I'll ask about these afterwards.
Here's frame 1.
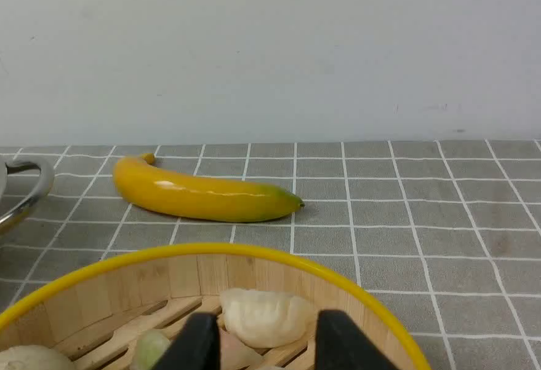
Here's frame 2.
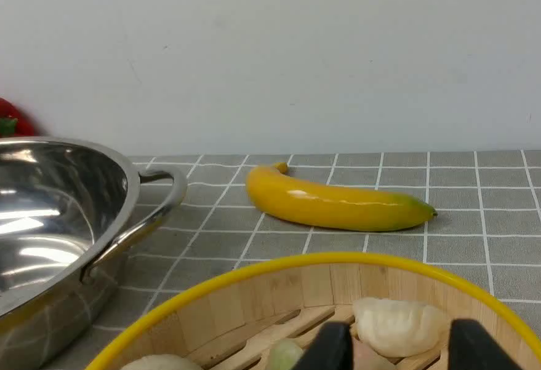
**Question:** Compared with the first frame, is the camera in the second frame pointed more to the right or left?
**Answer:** Left

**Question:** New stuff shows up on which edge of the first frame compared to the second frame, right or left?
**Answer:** Right

